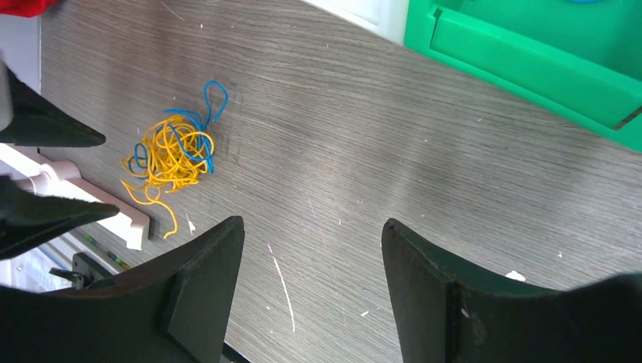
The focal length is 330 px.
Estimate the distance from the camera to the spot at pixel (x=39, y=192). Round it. 40 cm.
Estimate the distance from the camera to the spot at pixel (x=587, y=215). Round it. 17 cm.
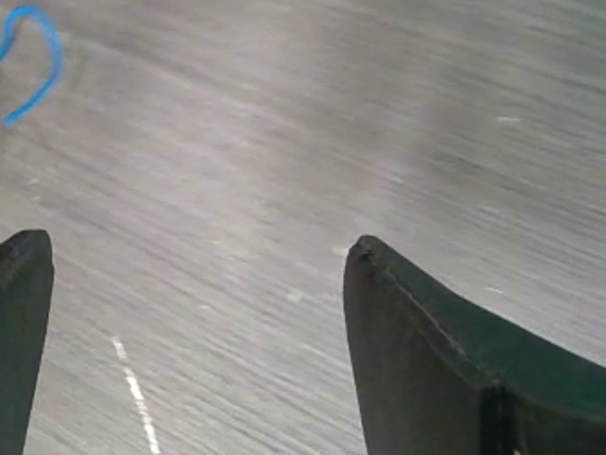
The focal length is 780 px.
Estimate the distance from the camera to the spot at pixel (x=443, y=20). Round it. 22 cm.
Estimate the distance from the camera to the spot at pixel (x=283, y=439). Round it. 27 cm.
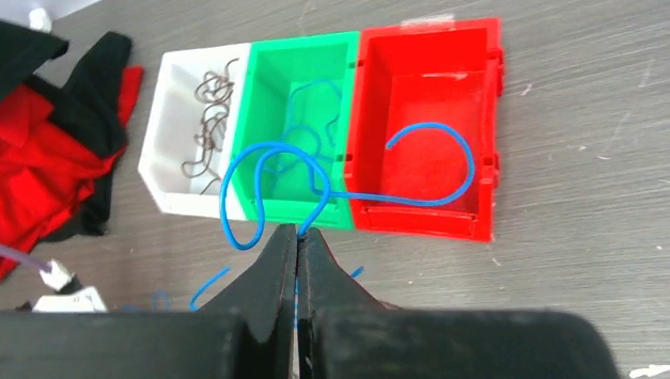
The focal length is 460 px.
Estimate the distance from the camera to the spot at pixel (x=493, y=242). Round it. 42 cm.
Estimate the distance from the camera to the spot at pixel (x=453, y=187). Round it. 44 cm.
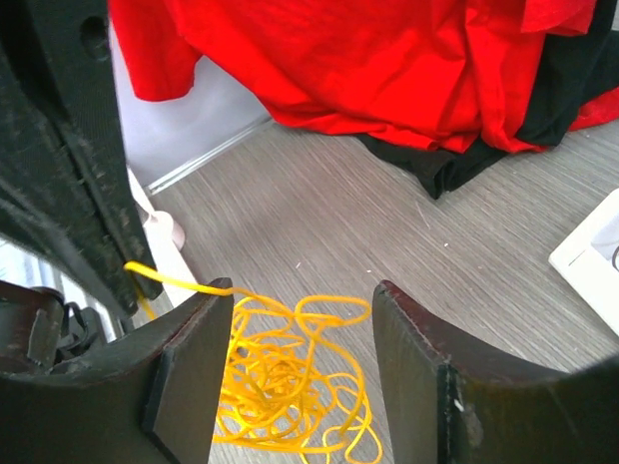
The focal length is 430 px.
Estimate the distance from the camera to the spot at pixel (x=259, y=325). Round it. 39 cm.
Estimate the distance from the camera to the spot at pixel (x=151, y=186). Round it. 58 cm.
